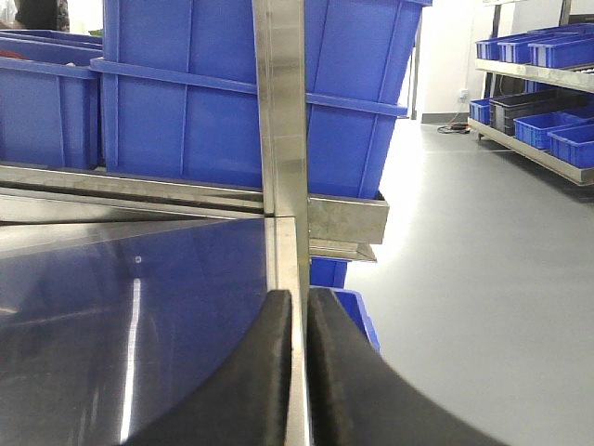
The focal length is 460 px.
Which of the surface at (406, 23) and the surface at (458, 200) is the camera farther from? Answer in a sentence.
When the surface at (406, 23) and the surface at (458, 200) are compared by camera distance, the farther is the surface at (458, 200).
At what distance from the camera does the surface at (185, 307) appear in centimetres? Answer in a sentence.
The surface at (185, 307) appears at a camera distance of 44.1 cm.
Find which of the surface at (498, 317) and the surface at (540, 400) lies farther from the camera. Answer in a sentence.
As for the surface at (498, 317) and the surface at (540, 400), the farther away is the surface at (498, 317).
